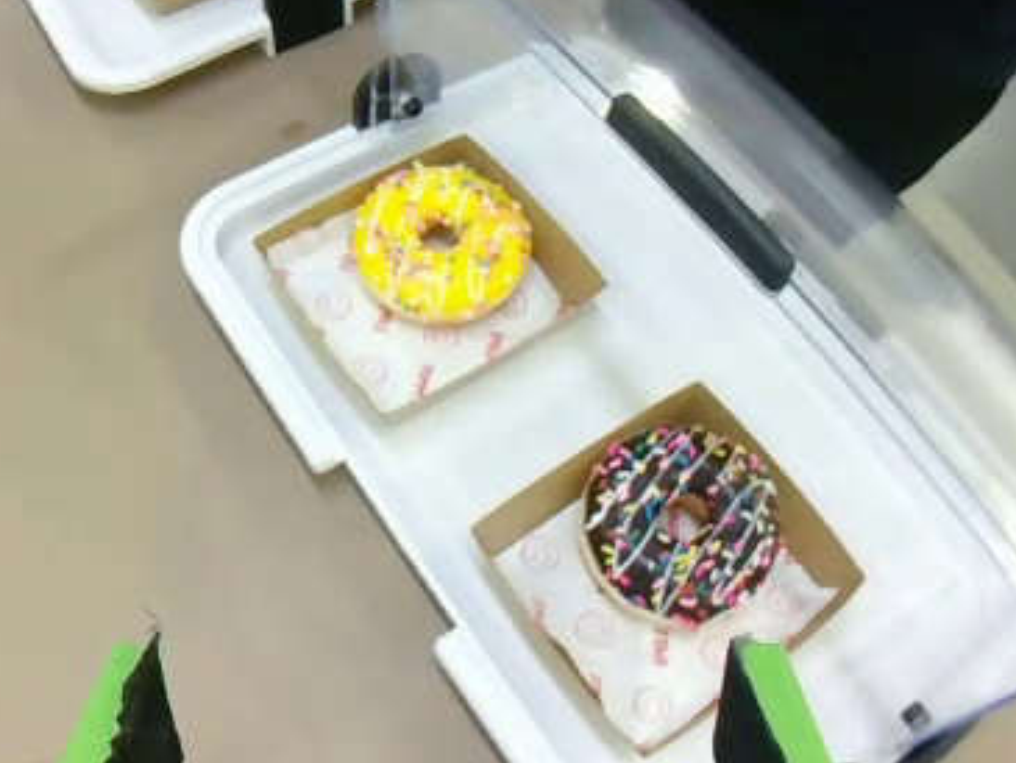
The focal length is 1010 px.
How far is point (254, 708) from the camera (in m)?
0.441
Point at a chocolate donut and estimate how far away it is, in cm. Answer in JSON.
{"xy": [680, 502], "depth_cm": 44.9}
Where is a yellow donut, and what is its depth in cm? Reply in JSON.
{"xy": [443, 240], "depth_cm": 53.0}
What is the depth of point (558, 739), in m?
0.421
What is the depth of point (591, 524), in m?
0.450
